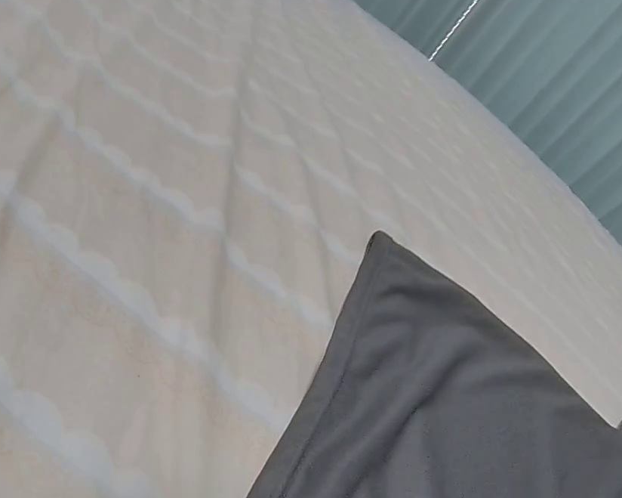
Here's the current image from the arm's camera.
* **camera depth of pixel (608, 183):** 142.6 centimetres
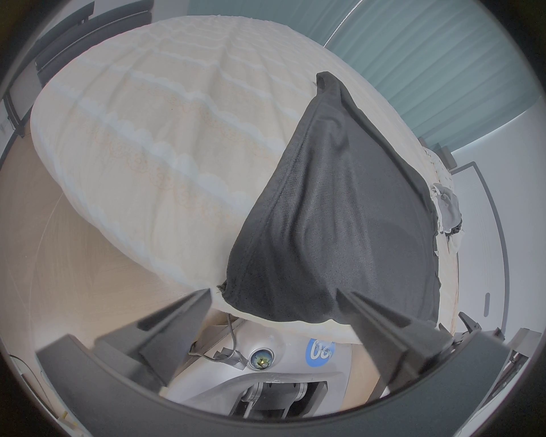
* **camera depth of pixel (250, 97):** 15.4 centimetres
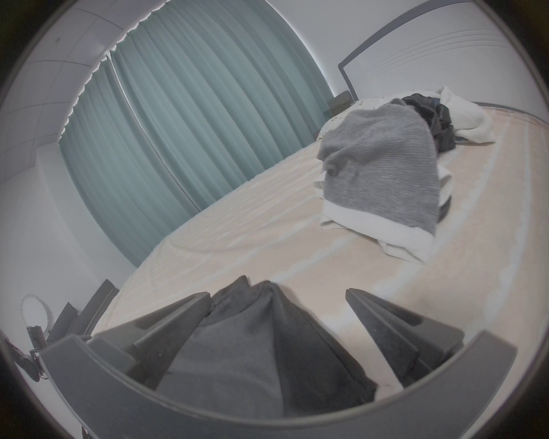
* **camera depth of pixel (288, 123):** 120.1 centimetres
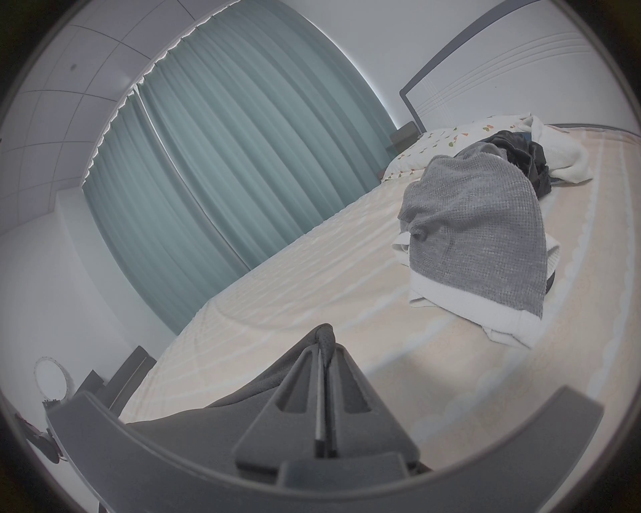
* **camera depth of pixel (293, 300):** 38.6 centimetres
